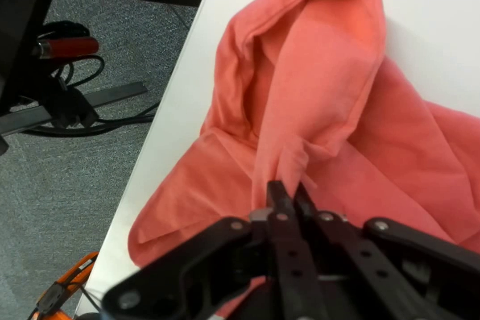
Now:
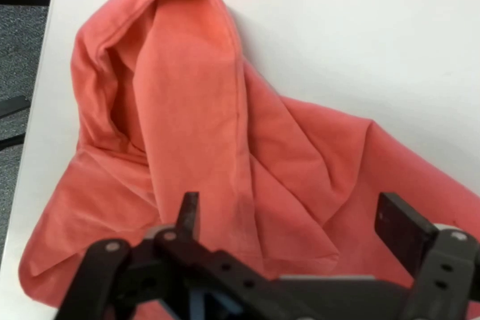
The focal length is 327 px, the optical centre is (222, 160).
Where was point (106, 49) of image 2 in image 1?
[254, 37]
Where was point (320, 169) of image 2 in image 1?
[462, 184]
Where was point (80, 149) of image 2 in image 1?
[208, 131]
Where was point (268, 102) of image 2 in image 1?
[412, 105]
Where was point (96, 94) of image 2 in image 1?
[234, 80]
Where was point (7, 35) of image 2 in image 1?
[120, 30]
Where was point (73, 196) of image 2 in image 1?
[190, 174]
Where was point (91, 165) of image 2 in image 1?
[214, 147]
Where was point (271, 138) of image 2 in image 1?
[408, 144]
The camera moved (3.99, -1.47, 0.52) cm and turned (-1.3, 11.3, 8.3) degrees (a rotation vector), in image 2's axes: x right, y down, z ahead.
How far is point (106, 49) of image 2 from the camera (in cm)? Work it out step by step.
Same point in image 1: (254, 37)
Lens distortion: small
Without the rotation = (254, 37) rotated by (1.3, -11.3, -8.3) degrees = (171, 29)
Shift in x = 171 - 106 = 65 px
Pixels from centre = 171 - 222 = -51 px
Depth = (focal length * move right - pixels from centre * move ahead) / shift = (327 * 3.99 - (-51) * 0.52) / 65 = (1304.73 - (-26.52)) / 65 = 1331.25 / 65 = 20.5 cm
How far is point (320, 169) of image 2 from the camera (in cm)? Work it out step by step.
Same point in image 1: (462, 184)
Lens distortion: small
Without the rotation = (462, 184) rotated by (1.3, -11.3, -8.3) degrees = (375, 148)
Shift in x = 375 - 320 = 55 px
Pixels from centre = 375 - 222 = 153 px
Depth = (focal length * move right - pixels from centre * move ahead) / shift = (327 * 3.99 - 153 * 0.52) / 55 = (1304.73 - 79.56) / 55 = 1225.17 / 55 = 22.3 cm
